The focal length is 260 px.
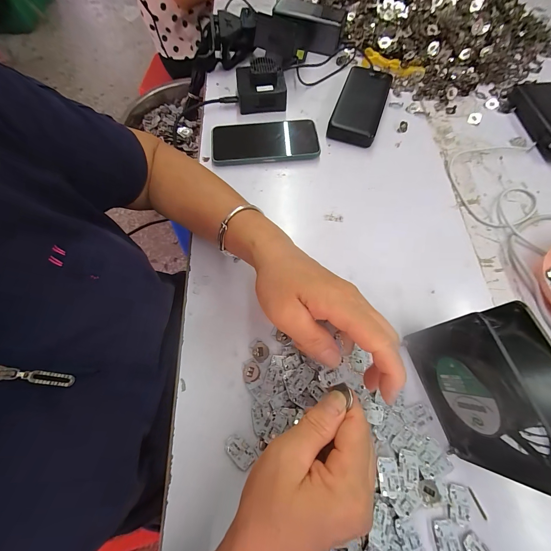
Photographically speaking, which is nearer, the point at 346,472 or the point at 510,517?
the point at 346,472

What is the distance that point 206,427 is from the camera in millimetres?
262

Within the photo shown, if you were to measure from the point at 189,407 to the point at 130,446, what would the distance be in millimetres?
61

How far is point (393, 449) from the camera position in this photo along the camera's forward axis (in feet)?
0.82

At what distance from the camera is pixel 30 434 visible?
167 mm

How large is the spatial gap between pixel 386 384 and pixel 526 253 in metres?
0.32

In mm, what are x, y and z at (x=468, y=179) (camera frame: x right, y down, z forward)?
(288, -142, 390)

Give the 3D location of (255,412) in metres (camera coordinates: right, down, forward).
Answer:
(-0.020, 0.139, 0.263)

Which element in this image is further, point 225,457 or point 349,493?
point 225,457

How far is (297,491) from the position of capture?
5.97 inches

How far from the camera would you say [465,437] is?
0.24 metres

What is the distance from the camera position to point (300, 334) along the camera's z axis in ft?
0.63

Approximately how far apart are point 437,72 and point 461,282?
1.333 ft

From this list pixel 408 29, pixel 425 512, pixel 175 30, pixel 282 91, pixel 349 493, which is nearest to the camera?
pixel 349 493

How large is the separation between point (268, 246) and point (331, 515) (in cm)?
17.9

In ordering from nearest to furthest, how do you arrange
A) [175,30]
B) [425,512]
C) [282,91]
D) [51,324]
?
[51,324], [425,512], [282,91], [175,30]

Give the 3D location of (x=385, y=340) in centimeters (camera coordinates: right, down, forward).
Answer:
(7.0, 4.2, 16.7)

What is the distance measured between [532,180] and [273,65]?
425mm

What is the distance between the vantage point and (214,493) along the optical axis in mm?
241

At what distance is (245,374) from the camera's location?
0.28m

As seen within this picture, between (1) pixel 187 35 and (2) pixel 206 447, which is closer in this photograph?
(2) pixel 206 447

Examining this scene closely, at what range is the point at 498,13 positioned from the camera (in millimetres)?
513

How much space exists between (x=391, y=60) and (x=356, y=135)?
0.21m
